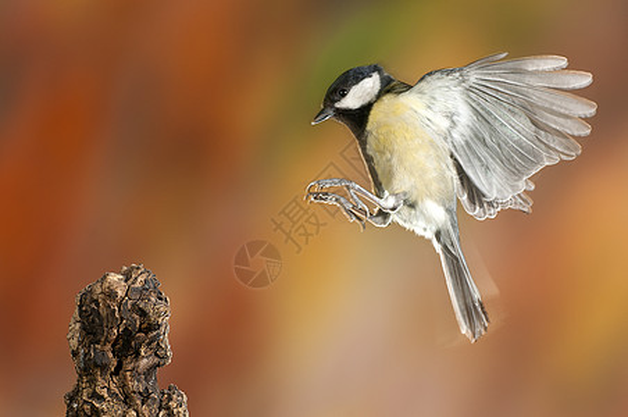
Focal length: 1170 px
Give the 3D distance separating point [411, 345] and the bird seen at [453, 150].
175 mm
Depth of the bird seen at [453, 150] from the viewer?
594 mm
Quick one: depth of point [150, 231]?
716 mm
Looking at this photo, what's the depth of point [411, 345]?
725 mm
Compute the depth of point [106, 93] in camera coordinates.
711 mm
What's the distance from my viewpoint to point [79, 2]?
711 mm
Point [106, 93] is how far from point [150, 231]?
88 mm
